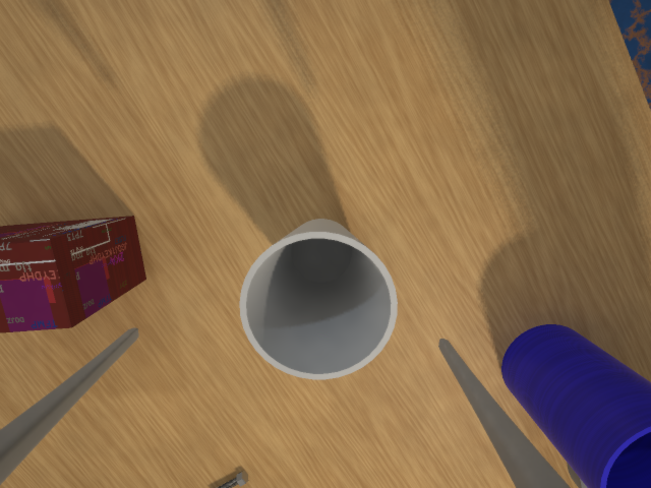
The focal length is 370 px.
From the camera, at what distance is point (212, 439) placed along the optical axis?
0.307m

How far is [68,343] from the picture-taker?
28.8 cm

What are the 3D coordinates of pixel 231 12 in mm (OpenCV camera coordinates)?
(-61, -150, 237)

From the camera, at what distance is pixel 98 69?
24.5 cm

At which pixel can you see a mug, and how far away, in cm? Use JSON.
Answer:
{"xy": [584, 405], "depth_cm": 20.9}

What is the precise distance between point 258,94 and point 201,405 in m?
0.247

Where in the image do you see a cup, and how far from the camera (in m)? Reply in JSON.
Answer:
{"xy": [318, 302], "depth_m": 0.242}

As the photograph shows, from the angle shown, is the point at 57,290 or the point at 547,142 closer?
the point at 57,290

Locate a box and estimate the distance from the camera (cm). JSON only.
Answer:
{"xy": [65, 270], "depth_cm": 19.3}

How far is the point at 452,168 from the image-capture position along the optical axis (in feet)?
0.847

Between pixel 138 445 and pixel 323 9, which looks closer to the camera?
pixel 323 9

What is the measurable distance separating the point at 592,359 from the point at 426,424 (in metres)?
0.135

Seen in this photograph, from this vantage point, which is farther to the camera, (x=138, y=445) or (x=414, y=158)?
(x=138, y=445)

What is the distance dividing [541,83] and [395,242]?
0.144m

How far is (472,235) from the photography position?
269 mm

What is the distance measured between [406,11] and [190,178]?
0.183m

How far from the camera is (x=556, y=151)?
25.6 centimetres

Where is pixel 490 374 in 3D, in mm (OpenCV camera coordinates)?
(133, 105, 293)

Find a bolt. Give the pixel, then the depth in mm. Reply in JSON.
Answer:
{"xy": [236, 481], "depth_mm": 308}

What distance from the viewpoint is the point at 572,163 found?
25.7cm

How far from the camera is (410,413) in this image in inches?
11.86
